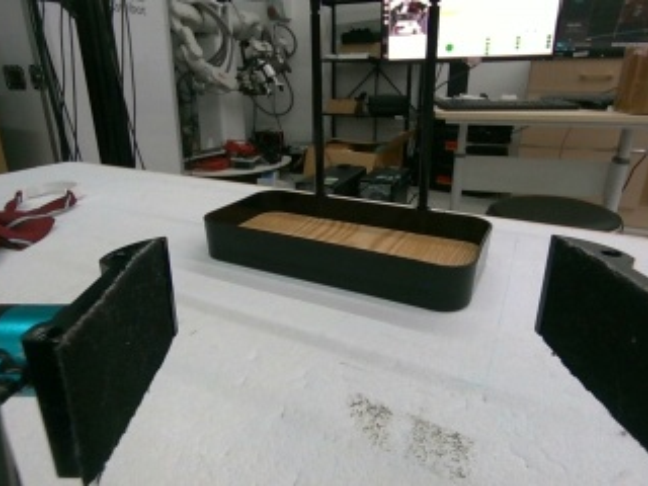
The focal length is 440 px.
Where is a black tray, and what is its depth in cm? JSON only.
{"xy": [337, 268], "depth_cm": 28.2}
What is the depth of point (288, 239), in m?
0.292
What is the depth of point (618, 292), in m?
0.076
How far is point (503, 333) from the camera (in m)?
0.236
